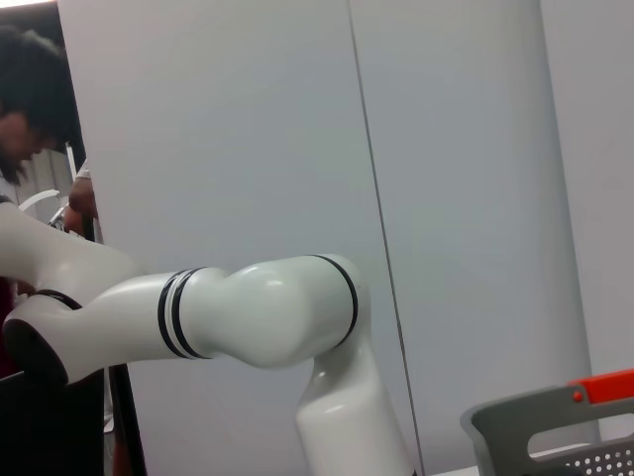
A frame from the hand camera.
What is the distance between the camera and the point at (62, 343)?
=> Approximately 467mm.
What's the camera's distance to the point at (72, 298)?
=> Approximately 476mm.
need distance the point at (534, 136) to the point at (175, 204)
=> Approximately 517mm.
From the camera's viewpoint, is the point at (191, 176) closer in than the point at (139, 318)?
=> No.
